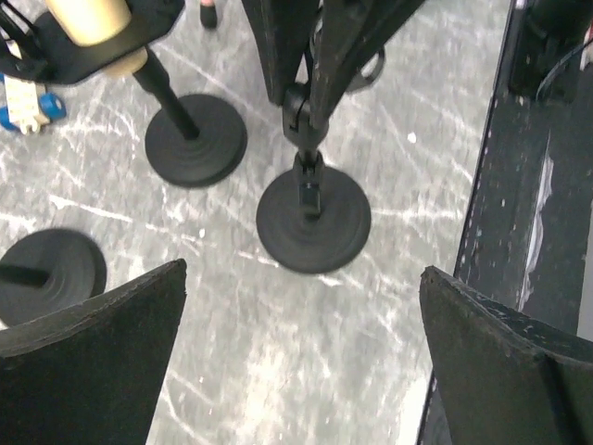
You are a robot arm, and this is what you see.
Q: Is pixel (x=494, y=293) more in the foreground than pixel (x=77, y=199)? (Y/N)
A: Y
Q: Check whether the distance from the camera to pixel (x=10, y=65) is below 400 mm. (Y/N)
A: Y
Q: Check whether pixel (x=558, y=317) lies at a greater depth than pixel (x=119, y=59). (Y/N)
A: Y
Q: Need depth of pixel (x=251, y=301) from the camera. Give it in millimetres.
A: 396
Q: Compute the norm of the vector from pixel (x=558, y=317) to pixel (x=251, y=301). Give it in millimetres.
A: 293
